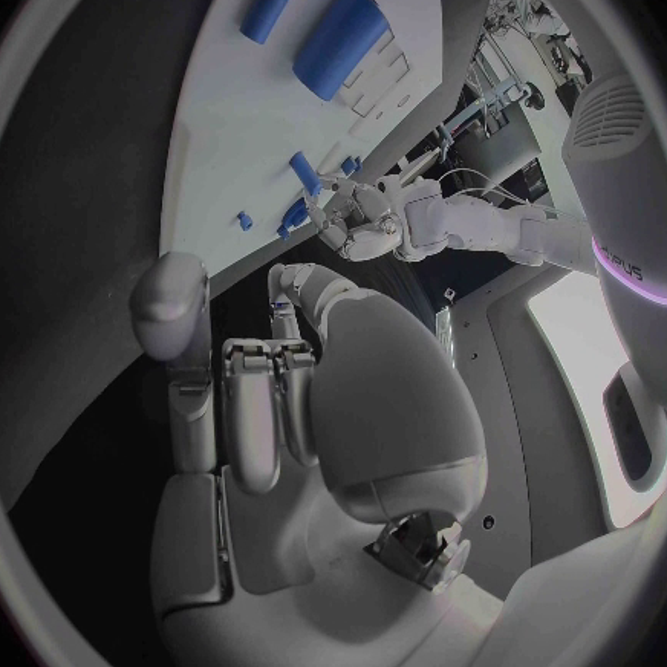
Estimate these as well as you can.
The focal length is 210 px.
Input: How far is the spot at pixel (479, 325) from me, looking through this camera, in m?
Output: Around 2.311 m.
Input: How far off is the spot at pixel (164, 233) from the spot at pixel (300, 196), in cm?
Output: ~21.7 cm
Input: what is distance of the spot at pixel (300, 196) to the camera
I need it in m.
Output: 0.289 m from the camera.
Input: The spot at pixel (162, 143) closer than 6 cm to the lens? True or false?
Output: false
